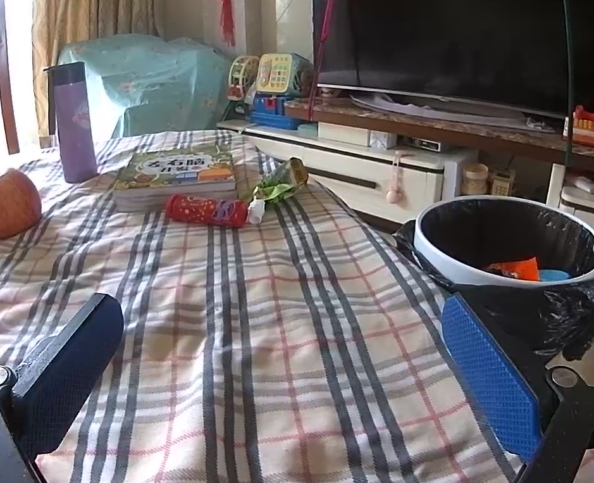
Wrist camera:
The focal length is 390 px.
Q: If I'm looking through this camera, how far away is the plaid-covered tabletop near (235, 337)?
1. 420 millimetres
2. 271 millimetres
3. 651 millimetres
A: 2
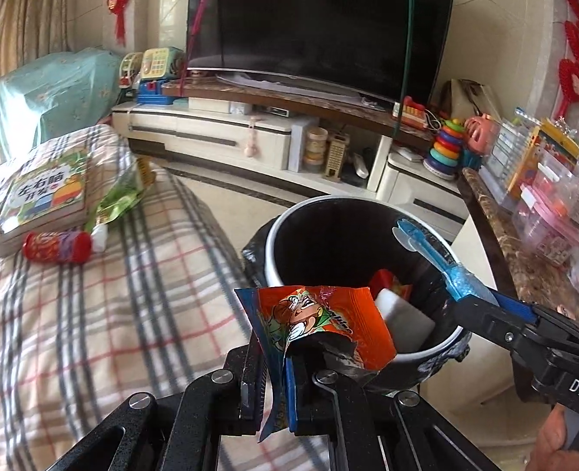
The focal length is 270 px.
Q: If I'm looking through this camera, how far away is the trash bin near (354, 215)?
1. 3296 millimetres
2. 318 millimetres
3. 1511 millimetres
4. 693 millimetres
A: 2
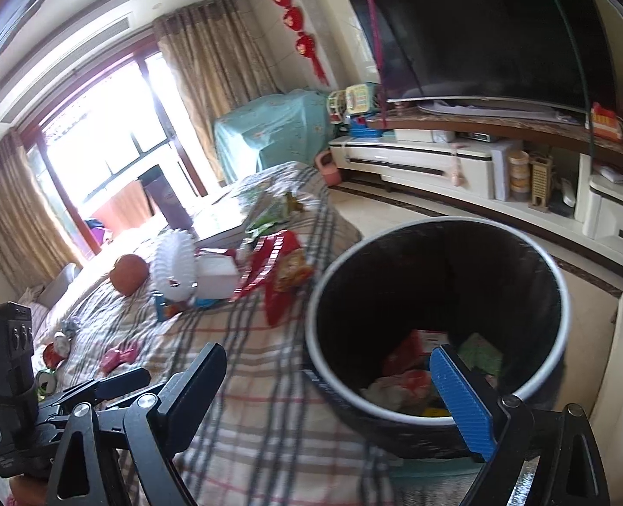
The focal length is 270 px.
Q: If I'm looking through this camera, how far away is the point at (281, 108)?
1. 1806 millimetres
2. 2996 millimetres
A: 1
